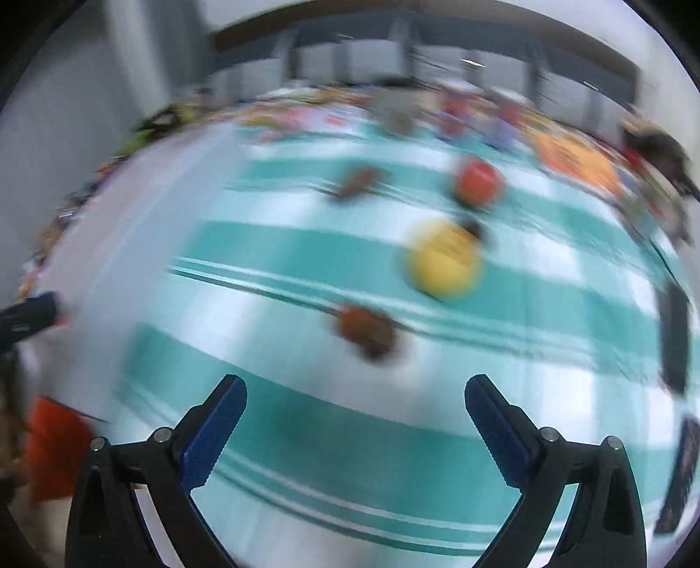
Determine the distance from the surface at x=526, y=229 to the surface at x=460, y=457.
about 27.1 cm

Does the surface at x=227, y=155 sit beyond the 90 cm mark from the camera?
no

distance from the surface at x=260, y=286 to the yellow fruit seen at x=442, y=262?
about 17.8 cm

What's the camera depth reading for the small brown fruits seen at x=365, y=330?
about 19.2 cm

